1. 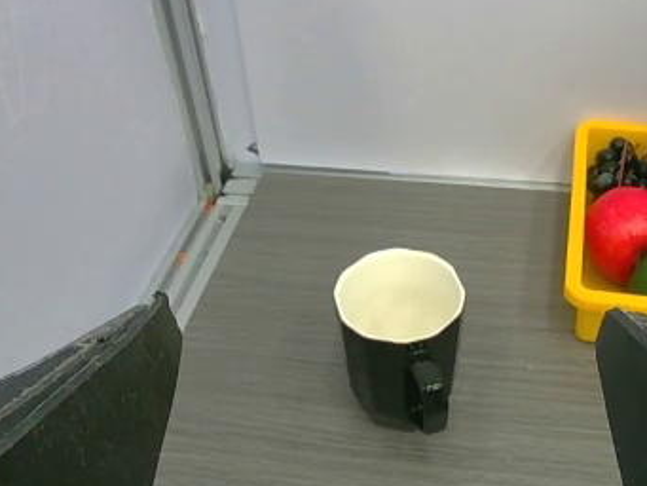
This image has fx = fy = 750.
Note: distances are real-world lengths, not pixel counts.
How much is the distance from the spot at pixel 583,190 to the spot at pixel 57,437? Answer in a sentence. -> A string stretched from the spot at pixel 583,190 to the spot at pixel 57,437 would measure 57.8 centimeters.
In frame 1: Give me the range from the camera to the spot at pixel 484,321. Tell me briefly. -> The depth of the spot at pixel 484,321 is 59.1 centimeters.
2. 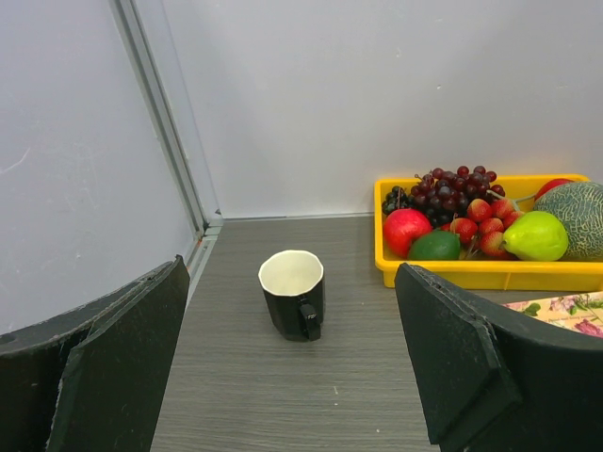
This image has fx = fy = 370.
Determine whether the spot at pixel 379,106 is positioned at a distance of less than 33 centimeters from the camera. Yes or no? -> no
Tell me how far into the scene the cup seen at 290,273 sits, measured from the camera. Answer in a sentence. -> The estimated depth of the cup seen at 290,273 from the camera is 51.1 centimeters.
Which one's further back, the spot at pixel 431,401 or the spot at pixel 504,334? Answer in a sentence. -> For the spot at pixel 431,401 versus the spot at pixel 504,334, the deeper object is the spot at pixel 431,401.
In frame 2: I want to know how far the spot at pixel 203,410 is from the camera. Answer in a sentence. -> From where the picture was taken, the spot at pixel 203,410 is about 44.9 centimeters away.
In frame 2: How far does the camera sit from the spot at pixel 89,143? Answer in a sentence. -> In camera coordinates, the spot at pixel 89,143 has a depth of 49.8 centimeters.
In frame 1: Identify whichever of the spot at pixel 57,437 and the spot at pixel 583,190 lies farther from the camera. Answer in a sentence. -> Measured from the camera, the farther of the spot at pixel 57,437 and the spot at pixel 583,190 is the spot at pixel 583,190.
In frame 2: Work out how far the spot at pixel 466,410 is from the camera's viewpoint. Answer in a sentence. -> By my estimate, the spot at pixel 466,410 is 9.0 centimeters from the camera.
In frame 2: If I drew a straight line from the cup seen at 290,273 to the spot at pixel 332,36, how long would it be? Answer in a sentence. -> The spot at pixel 332,36 lies at a distance from the cup seen at 290,273 of about 37.8 centimeters.
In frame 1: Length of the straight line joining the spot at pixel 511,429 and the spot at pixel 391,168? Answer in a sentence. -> Going straight from the spot at pixel 511,429 to the spot at pixel 391,168 covers 34.3 centimeters.
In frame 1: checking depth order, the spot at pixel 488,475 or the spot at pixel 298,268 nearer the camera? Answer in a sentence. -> In the comparison between the spot at pixel 488,475 and the spot at pixel 298,268, the closer to the camera is the spot at pixel 488,475.
